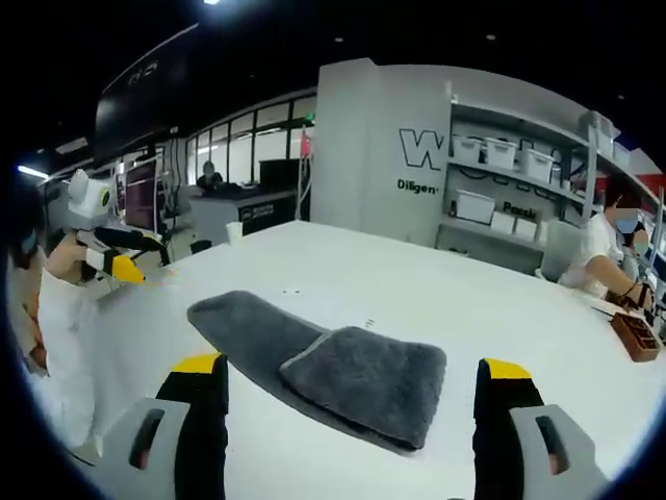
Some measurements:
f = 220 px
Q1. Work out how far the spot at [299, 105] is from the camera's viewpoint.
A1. 3097mm

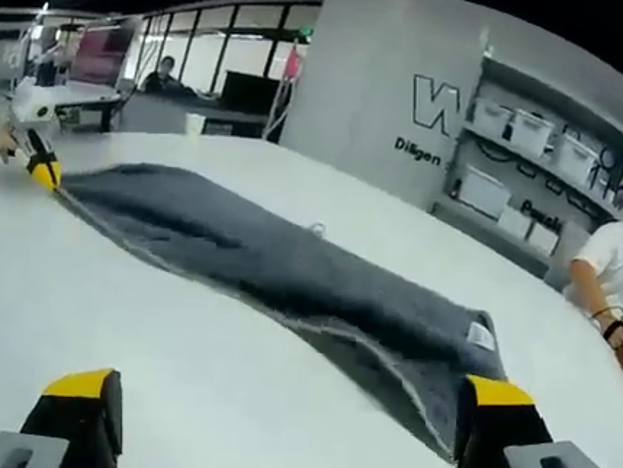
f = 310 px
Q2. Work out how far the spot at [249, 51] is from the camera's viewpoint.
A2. 3808mm

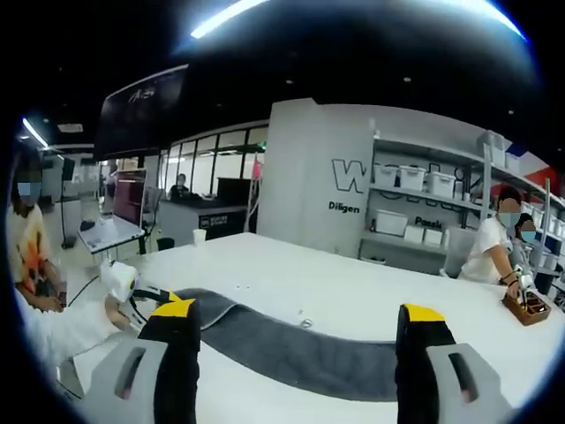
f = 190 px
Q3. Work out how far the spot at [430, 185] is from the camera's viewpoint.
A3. 1636mm

